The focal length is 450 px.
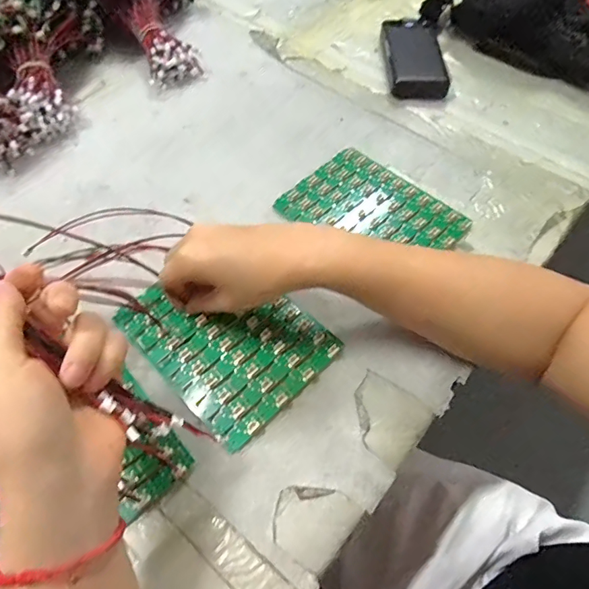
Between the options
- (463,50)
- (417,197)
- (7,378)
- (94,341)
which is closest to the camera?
(7,378)

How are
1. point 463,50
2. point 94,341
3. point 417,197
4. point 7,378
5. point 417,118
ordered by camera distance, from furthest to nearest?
1. point 463,50
2. point 417,118
3. point 417,197
4. point 94,341
5. point 7,378

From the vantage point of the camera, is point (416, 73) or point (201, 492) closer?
point (201, 492)

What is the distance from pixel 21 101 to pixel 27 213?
128mm

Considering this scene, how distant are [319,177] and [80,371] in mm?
328

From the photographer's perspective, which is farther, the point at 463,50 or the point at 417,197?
the point at 463,50

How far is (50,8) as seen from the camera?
0.547 m

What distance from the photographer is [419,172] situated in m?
0.496

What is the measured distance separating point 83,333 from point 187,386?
0.425ft

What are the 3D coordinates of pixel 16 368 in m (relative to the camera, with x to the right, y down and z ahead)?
(-0.136, 0.036, 0.220)

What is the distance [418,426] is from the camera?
355 millimetres

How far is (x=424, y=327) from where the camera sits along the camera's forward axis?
13.73 inches

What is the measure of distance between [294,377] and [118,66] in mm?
502

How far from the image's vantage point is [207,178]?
1.639ft

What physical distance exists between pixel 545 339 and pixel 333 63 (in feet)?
1.524

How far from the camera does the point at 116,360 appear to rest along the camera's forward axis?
264mm

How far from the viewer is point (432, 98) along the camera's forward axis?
1.836ft

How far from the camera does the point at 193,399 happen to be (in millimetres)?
360

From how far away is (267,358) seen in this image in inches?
14.81

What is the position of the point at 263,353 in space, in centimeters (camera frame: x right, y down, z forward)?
(-2.6, 5.0, 37.9)

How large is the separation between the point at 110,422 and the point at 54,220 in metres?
0.290

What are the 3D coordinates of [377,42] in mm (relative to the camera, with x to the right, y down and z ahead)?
(117, -355, 632)
